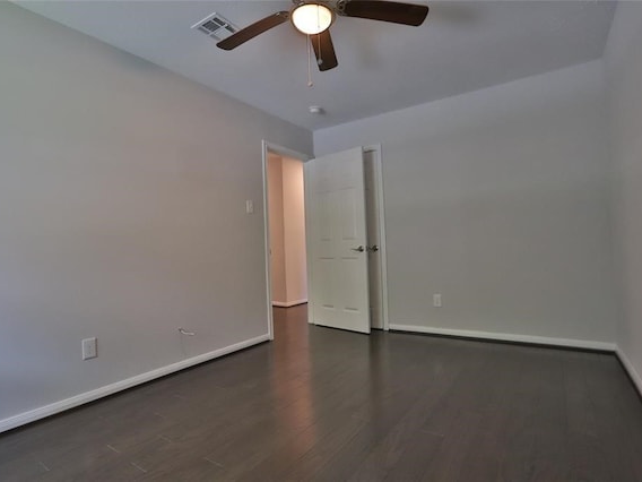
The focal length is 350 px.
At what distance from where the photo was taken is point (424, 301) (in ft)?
11.9

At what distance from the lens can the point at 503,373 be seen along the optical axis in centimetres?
249

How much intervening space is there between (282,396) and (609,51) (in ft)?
10.8

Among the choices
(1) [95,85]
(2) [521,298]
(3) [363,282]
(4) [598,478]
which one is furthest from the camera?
(3) [363,282]

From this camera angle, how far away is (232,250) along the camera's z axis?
127 inches

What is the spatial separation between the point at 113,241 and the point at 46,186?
19.6 inches

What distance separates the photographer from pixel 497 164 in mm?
3256

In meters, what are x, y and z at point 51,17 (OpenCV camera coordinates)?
(-1.63, -1.35, 2.09)

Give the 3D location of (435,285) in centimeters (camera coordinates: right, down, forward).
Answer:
(116, 45, 356)

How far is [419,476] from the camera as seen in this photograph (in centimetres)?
142

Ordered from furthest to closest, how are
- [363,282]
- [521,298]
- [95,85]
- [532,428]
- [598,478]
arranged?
[363,282] → [521,298] → [95,85] → [532,428] → [598,478]

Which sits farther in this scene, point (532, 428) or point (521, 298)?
point (521, 298)

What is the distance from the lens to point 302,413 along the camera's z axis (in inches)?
78.1

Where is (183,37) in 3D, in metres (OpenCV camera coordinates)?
(-0.92, -1.36, 2.34)

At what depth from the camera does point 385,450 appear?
5.24ft

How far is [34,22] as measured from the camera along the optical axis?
2.05 meters

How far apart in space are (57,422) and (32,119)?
1745 mm

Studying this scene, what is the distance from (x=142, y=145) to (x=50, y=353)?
1.49 meters

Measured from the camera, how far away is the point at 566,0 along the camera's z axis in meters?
2.11

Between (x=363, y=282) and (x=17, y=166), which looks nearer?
(x=17, y=166)

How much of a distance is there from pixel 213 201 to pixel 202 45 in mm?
1201

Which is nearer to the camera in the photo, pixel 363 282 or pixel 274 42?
pixel 274 42

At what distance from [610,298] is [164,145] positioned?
12.2ft
